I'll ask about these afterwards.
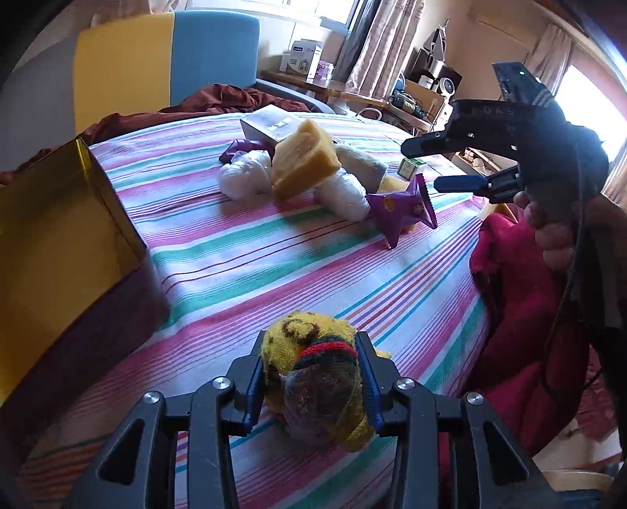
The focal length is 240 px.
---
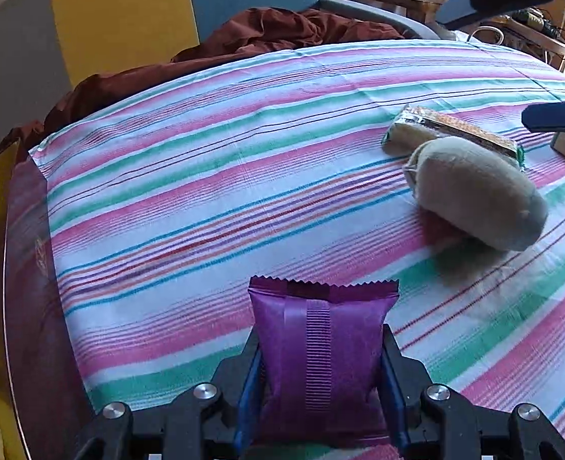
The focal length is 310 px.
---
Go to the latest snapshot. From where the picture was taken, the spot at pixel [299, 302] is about 9.9 cm away.
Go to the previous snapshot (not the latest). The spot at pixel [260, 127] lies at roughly 24.2 cm from the camera.
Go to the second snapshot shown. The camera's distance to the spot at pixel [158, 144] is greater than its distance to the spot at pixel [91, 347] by 11.4 cm.
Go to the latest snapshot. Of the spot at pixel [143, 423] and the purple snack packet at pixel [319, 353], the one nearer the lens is the spot at pixel [143, 423].
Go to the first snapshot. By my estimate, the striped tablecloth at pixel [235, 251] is 17.2 cm from the camera.
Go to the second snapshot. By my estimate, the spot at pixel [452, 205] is 13.0 cm from the camera.
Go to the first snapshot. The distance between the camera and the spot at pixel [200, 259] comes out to 15.8 cm.
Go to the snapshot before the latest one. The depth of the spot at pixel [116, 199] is 10.5 cm.
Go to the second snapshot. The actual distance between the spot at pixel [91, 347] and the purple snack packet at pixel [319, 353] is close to 11.3 cm.
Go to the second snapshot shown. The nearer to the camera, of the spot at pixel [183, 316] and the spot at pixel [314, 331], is the spot at pixel [314, 331].
